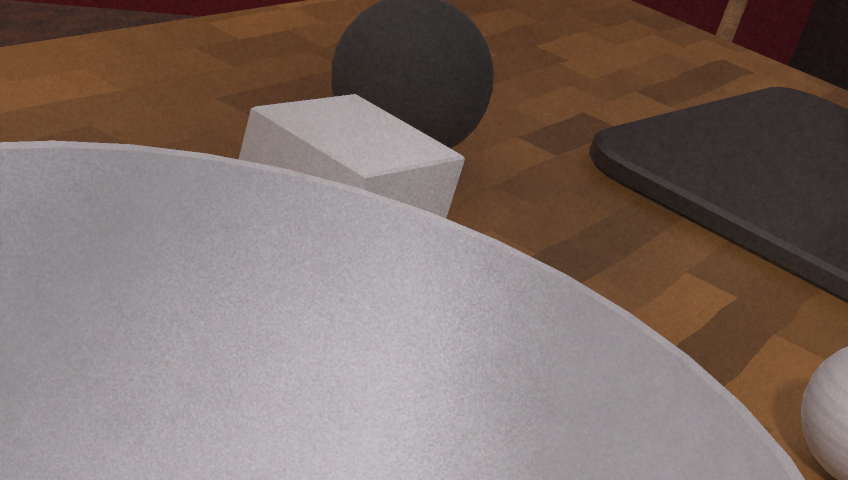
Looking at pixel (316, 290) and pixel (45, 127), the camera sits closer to pixel (316, 290).
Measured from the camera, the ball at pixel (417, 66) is 46 centimetres away.
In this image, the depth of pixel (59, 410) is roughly 28 centimetres.
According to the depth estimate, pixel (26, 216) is 28 centimetres from the camera.
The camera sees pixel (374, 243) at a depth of 30 centimetres.
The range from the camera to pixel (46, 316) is 28 centimetres.
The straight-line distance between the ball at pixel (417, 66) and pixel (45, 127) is 12 centimetres.
